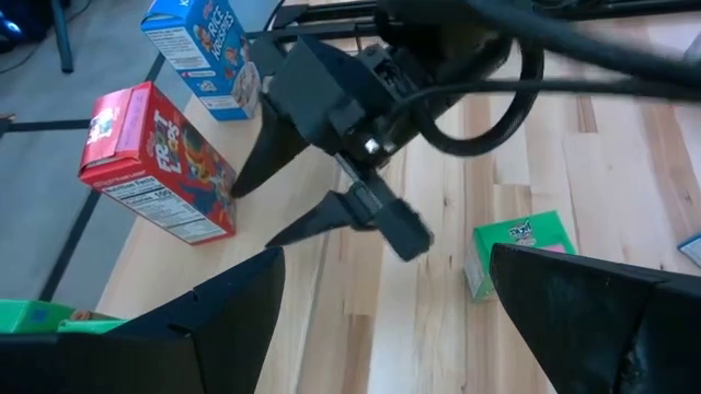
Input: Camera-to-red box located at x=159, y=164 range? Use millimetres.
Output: Approx. 238 mm.
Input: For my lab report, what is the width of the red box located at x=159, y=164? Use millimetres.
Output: Approx. 81 mm.
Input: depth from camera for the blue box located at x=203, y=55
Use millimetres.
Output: Approx. 303 mm.
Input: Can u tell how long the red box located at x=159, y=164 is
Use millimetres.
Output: Approx. 124 mm.
